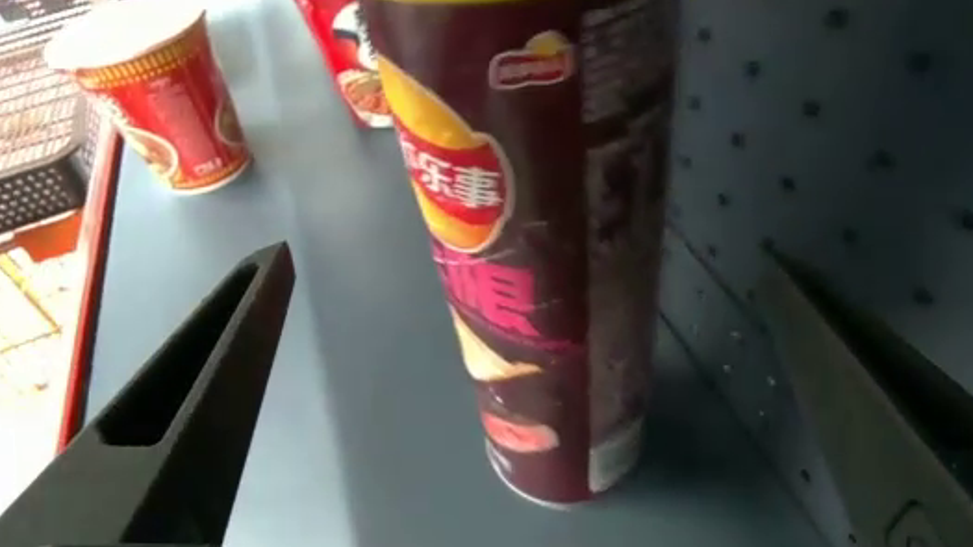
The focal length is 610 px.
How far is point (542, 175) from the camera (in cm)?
12.2
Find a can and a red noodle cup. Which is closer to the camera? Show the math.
Can: at (523, 34), depth ≈ 10.1 cm
Red noodle cup: at (132, 50), depth ≈ 33.5 cm
Comparison: 10.1 < 33.5
Answer: can
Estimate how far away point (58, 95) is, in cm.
79.5
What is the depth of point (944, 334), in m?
0.141
